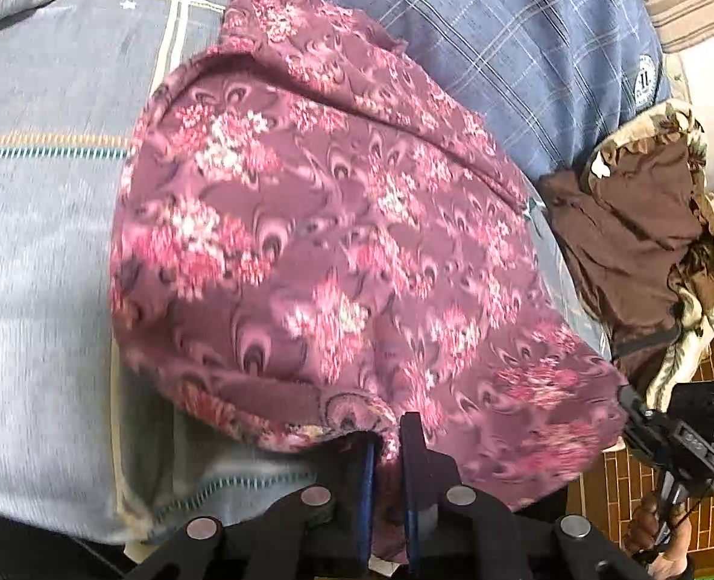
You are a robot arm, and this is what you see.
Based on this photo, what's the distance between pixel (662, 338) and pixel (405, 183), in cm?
Approx. 64.0 cm
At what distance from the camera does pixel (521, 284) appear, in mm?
Approx. 370 mm
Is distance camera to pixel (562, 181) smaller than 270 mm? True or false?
False
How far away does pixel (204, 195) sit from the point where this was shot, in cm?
Approx. 17.0 cm
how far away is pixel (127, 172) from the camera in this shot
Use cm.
Approx. 15.5 cm
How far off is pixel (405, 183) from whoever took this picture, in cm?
Approx. 30.0 cm
